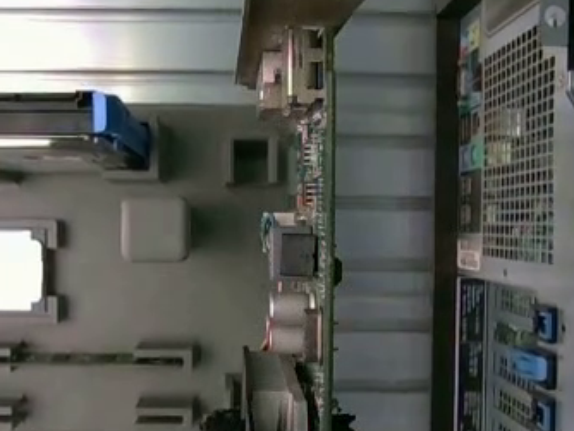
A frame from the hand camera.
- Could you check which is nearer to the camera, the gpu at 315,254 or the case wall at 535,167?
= gpu
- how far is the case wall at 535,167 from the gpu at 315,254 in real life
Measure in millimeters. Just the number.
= 213
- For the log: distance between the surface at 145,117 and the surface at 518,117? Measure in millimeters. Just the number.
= 203
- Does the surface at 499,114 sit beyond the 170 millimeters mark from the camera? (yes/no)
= yes
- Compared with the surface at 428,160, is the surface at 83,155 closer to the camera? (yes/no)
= yes
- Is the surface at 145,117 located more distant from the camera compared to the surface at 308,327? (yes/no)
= yes
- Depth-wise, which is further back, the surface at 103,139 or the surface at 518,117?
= surface at 518,117
